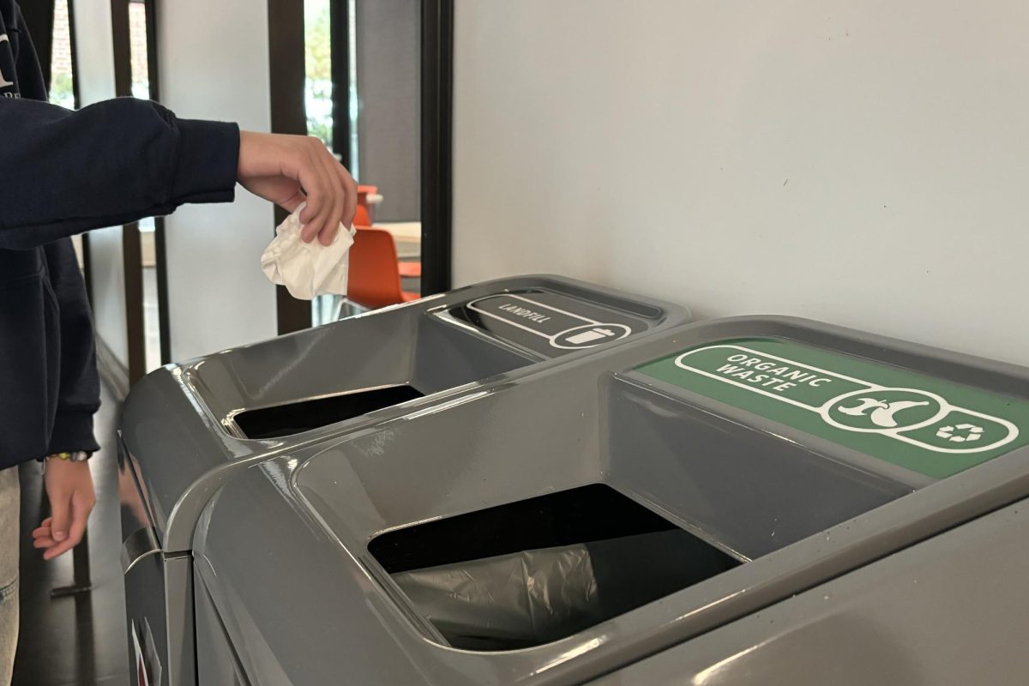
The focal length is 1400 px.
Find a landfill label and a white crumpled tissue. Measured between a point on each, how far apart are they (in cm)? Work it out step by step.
Landfill label: pixel (550, 322), depth ~ 154.0 cm
White crumpled tissue: pixel (307, 261), depth ~ 135.6 cm
Gap across the image ~ 24.7 cm
Depth gap = 154.0 - 135.6 = 18.4 cm
Total distance = sqrt(gap across the image**2 + depth gap**2) = sqrt(24.7**2 + 18.4**2) = 30.8 cm
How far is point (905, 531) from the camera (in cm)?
99.8
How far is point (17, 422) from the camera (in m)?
1.500
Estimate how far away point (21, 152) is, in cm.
117.0
